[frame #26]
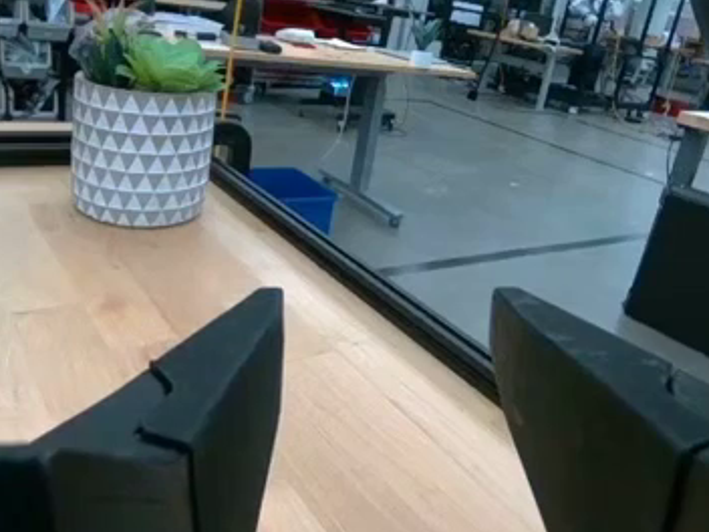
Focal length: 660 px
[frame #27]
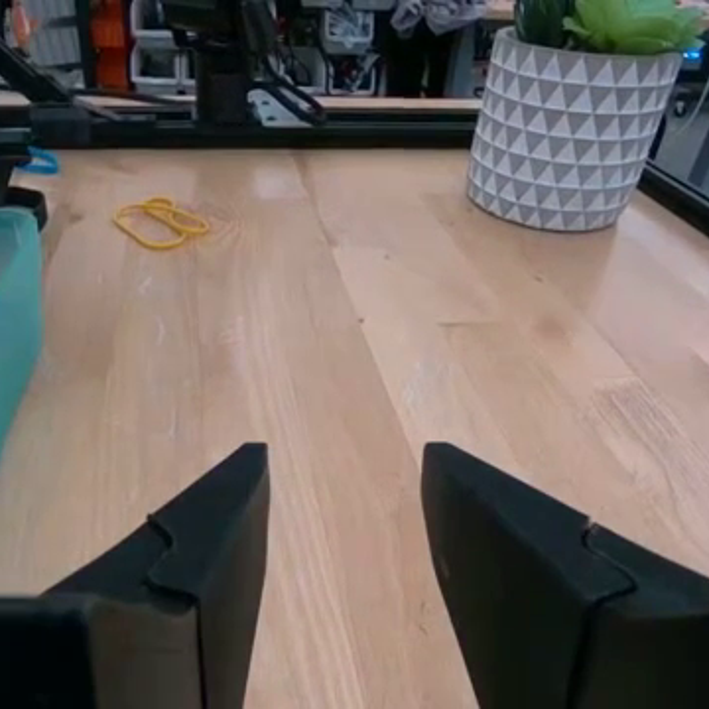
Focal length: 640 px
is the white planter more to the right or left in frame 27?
right
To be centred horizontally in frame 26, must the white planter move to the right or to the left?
right
